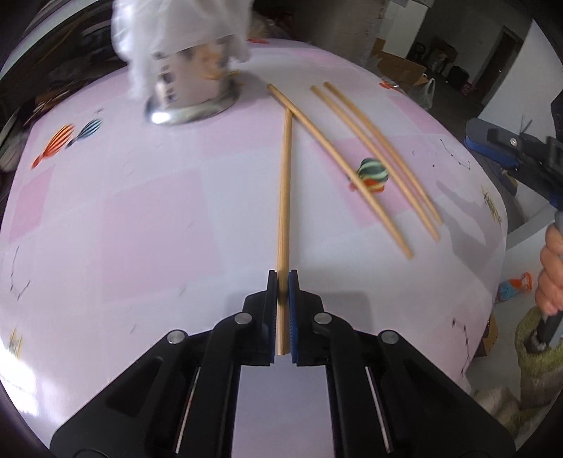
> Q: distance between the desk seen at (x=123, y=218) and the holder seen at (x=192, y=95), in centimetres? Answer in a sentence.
That's roughly 13.5 cm.
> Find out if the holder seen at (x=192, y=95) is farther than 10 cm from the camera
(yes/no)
yes
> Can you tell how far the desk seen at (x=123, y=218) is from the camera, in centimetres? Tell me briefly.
Approximately 13.5 cm.
